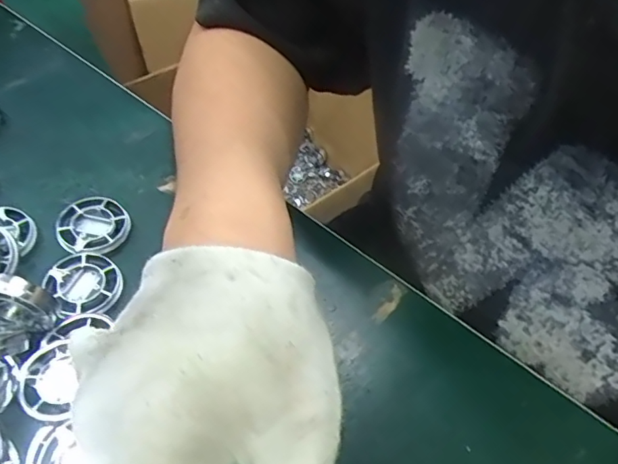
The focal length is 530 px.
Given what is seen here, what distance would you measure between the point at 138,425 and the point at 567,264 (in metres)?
0.26

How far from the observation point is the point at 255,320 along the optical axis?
0.17 meters

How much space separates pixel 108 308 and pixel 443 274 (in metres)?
0.21

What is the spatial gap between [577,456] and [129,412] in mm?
222

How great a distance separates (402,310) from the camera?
30.2cm

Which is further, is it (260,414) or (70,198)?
(70,198)

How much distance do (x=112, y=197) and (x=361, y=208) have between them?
0.793 feet

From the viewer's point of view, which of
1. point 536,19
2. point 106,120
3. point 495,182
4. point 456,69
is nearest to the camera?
point 536,19

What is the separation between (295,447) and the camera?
162 mm

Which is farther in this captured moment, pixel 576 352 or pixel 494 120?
pixel 576 352

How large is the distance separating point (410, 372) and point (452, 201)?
0.360 ft

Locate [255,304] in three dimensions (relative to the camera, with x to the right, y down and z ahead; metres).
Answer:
(-0.017, 0.024, 0.174)

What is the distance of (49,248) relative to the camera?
1.008 feet

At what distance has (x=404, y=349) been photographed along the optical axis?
289 millimetres

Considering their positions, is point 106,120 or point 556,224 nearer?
point 556,224

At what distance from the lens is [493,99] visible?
28.3 cm

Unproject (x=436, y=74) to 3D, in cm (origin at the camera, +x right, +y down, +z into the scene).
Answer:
(6.9, -8.5, 28.9)

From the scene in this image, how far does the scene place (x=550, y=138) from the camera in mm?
274

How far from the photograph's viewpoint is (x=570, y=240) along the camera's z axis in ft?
1.00

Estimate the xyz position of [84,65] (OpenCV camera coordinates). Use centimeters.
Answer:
(-18.6, -13.7, 44.3)

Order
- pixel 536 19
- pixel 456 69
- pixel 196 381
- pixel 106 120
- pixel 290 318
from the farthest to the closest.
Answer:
1. pixel 106 120
2. pixel 456 69
3. pixel 536 19
4. pixel 290 318
5. pixel 196 381

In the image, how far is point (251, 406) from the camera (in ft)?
0.52

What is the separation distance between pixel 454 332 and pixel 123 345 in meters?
0.19
